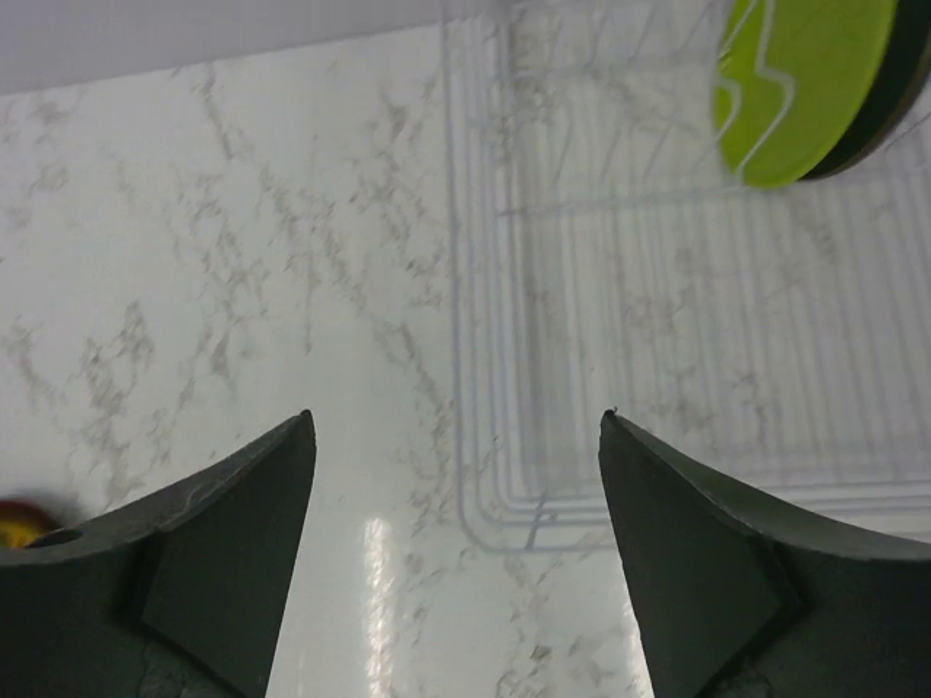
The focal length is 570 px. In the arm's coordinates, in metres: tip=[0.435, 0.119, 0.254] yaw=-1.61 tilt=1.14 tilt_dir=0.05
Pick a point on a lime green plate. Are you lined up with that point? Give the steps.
Lime green plate: pixel (829, 42)
Where the gripper would land, going straight down: (526, 474)
Error right in the image ≈ 0.171 m
Error up in the image ≈ 0.206 m
Image right, in the arm's axes = (cos(yaw), sin(yaw)) = (cos(-1.61), sin(-1.61)) = (-0.039, -0.999)
Image up, in the arm's axes = (-sin(yaw), cos(yaw)) = (0.999, -0.039)
Move = error right · image right + error up · image up = 0.171 · (-0.039, -0.999) + 0.206 · (0.999, -0.039) = (0.199, -0.179) m
New position = tip + move = (0.435, 0.119) + (0.199, -0.179) = (0.634, -0.060) m
Distance to move = √(0.199² + (-0.179)²) = 0.268 m
Lined up (within 0.02 m)? 0.268 ≥ 0.02, so no
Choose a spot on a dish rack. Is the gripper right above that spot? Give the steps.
Dish rack: pixel (748, 323)
Where the gripper would land, going straight down: (526, 474)
Error right in the image ≈ 0.149 m
Error up in the image ≈ 0.094 m
Image right, in the arm's axes = (cos(yaw), sin(yaw)) = (cos(-1.61), sin(-1.61)) = (-0.039, -0.999)
Image up, in the arm's axes = (-sin(yaw), cos(yaw)) = (0.999, -0.039)
Move = error right · image right + error up · image up = 0.149 · (-0.039, -0.999) + 0.094 · (0.999, -0.039) = (0.088, -0.153) m
New position = tip + move = (0.435, 0.119) + (0.088, -0.153) = (0.523, -0.034) m
Distance to move = √(0.088² + (-0.153)²) = 0.177 m
Lined up (within 0.02 m)? 0.177 ≥ 0.02, so no
